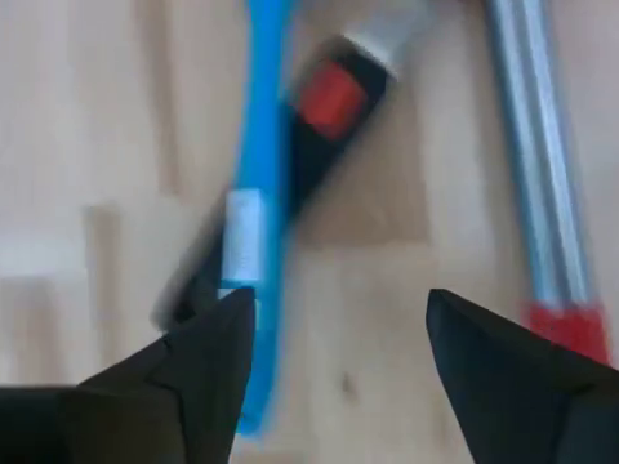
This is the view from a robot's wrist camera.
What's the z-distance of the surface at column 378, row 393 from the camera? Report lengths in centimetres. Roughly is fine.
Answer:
15
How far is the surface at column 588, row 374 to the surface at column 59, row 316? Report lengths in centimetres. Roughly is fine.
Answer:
19
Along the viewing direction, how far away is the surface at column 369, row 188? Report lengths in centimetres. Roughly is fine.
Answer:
15
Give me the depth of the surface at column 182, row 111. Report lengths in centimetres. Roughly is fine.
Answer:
17
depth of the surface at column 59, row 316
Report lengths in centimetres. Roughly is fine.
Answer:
18
